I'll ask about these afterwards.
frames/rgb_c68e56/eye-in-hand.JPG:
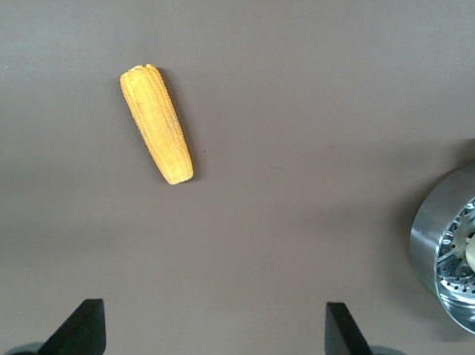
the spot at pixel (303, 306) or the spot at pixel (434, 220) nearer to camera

The spot at pixel (434, 220).

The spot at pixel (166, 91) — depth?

47 cm.

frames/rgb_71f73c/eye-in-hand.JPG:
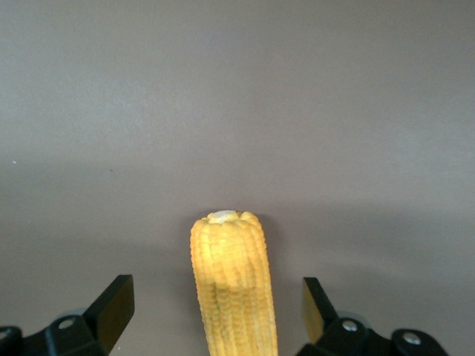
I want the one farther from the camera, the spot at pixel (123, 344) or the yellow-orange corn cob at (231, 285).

The spot at pixel (123, 344).

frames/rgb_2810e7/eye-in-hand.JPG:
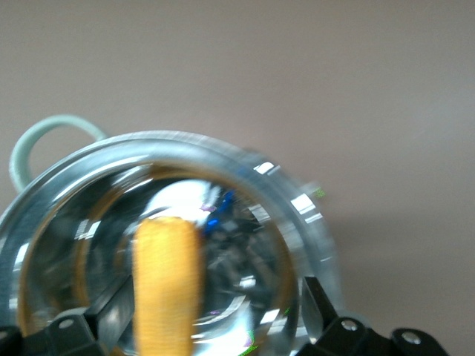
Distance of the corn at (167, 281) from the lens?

21 cm.

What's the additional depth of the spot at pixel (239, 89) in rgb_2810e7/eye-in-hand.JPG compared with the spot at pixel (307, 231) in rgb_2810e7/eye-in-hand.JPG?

13 cm.

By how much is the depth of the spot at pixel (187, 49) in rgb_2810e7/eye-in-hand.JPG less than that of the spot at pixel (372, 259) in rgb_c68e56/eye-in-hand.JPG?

22 cm.

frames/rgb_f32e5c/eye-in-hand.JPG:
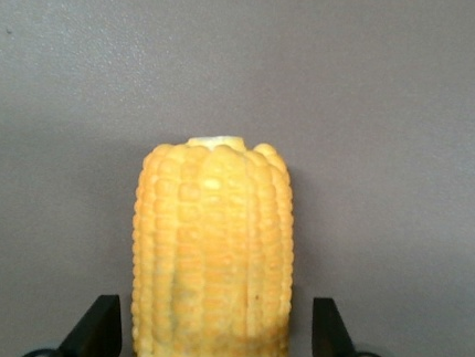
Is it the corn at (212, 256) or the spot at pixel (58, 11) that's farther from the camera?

The spot at pixel (58, 11).

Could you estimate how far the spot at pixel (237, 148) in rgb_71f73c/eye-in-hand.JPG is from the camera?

22 cm.

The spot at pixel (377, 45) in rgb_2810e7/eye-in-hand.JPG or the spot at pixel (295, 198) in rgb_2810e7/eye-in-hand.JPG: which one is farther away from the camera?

The spot at pixel (377, 45) in rgb_2810e7/eye-in-hand.JPG.

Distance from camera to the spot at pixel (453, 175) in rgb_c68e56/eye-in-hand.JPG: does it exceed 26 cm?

Yep.

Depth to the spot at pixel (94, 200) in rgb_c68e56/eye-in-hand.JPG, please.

54 cm.

